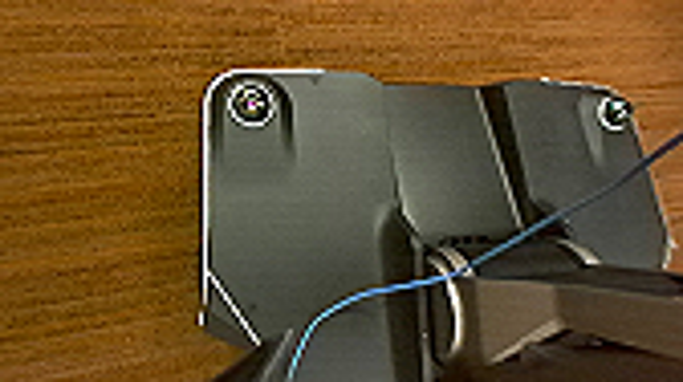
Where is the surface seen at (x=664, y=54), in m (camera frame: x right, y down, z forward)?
(0.816, -0.345, 0.928)

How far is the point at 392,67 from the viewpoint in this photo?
80.0 cm

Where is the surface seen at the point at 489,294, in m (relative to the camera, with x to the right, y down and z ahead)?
(0.135, 0.094, 0.334)

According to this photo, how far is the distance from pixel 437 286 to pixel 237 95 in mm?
314

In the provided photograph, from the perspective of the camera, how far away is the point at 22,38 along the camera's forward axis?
0.658 m

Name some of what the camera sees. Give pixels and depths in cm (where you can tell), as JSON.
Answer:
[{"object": "thin blue cable", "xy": [611, 188]}, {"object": "dark plate", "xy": [298, 205], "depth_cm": 43.7}]

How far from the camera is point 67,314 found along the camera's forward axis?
606 millimetres

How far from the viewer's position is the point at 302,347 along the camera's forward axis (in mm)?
386

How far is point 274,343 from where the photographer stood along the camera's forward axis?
0.358 feet

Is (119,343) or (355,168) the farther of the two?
(119,343)

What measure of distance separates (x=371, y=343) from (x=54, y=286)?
1.787ft

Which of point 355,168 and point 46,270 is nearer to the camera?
point 355,168

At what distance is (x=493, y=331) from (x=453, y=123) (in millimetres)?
322

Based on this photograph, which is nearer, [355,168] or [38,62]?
[355,168]

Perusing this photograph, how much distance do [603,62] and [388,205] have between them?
80.2cm

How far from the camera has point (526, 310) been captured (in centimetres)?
30.9

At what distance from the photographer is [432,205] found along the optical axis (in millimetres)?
501

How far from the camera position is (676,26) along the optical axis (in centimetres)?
92.2
